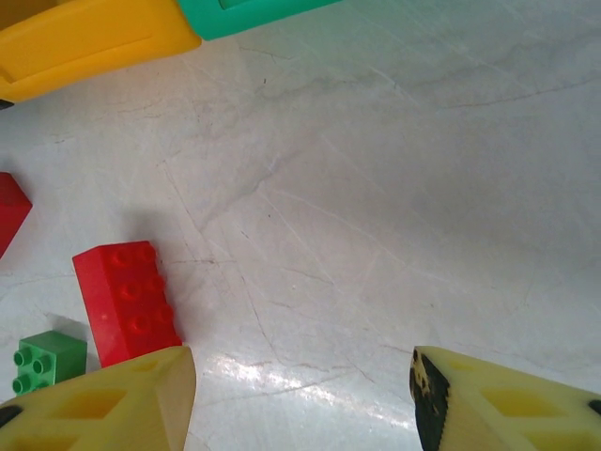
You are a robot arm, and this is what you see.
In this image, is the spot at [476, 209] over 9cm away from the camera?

yes

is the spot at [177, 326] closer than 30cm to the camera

yes

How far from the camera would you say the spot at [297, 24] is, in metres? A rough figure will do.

0.16

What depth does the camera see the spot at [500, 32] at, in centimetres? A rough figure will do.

13

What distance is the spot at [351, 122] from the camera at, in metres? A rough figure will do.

0.15

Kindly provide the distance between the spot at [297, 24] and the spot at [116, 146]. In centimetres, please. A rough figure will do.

12

